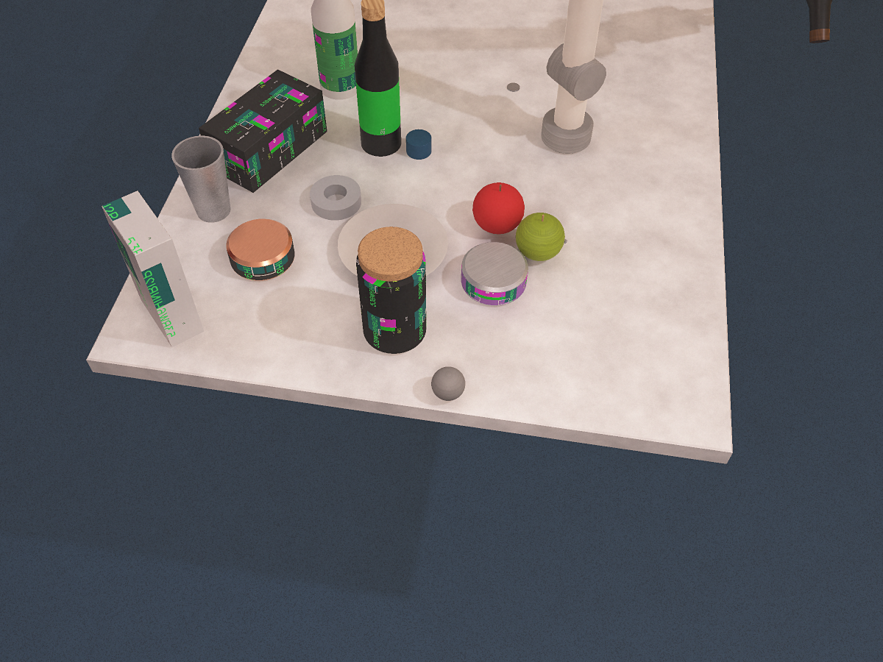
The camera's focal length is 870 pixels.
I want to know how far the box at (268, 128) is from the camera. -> approximately 120 centimetres
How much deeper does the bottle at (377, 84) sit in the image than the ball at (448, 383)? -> approximately 18 centimetres
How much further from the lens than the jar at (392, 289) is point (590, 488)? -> approximately 72 centimetres
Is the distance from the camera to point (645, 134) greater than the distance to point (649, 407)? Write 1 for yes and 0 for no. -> 1
